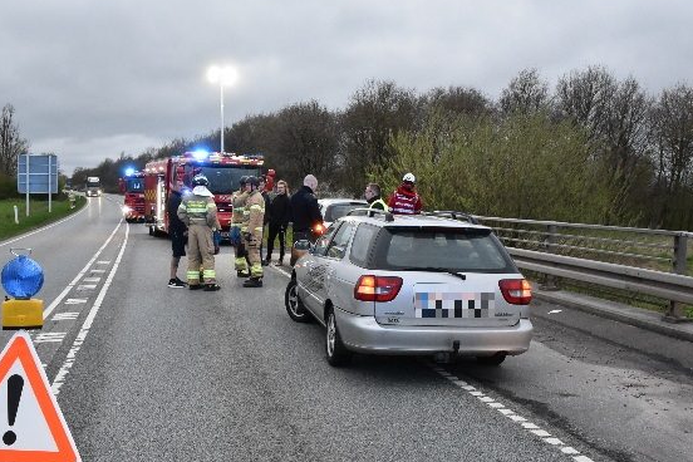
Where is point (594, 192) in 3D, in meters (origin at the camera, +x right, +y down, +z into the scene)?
(5.33, -0.82, 17.01)

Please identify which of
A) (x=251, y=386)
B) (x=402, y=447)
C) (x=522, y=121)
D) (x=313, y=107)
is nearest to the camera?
(x=402, y=447)

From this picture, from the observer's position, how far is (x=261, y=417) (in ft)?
18.9

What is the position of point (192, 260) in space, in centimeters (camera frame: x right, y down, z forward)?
(-262, 50, 1317)

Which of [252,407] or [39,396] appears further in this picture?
[252,407]

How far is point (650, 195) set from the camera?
48396mm

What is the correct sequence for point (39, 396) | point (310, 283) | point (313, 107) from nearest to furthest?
point (39, 396) < point (310, 283) < point (313, 107)

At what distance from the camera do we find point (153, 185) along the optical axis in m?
30.4

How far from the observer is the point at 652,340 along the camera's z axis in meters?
8.89

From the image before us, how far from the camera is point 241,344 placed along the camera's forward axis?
338 inches

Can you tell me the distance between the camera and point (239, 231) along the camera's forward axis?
14.3 m

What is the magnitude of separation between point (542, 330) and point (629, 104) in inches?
1994

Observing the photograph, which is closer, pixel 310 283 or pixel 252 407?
pixel 252 407

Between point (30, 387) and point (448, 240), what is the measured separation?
4.37 m

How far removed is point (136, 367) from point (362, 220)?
2.73 meters

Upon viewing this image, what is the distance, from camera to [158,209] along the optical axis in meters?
28.4

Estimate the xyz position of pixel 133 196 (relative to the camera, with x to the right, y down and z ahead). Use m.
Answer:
(-11.68, -1.90, 42.40)

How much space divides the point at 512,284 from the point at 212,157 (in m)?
18.4

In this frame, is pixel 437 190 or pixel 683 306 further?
pixel 437 190

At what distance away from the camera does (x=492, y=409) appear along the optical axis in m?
6.15

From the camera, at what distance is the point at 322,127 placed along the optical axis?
66591 millimetres

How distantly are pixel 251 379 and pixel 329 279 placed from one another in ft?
5.10

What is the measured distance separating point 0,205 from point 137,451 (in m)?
74.1
